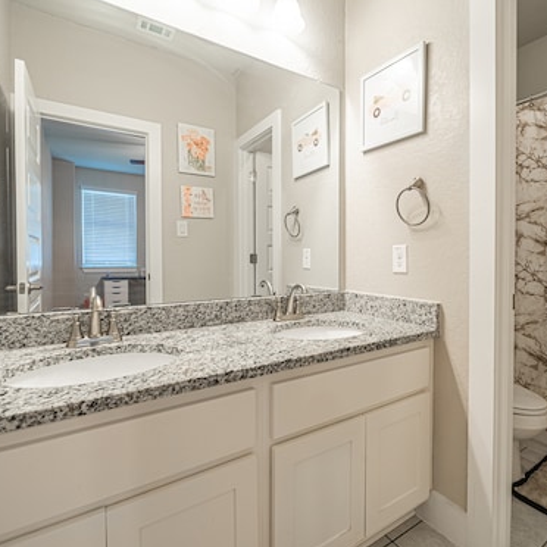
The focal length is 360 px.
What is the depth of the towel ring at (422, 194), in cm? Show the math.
Opposite edges: (417, 177), (417, 227)
Physical span ≈ 20.3 cm
Span in pixels = 227 − 177 = 50 px
Distance = focal length × physical span / span in pixels = 360 × 20.3 / 50 = 146.2 cm
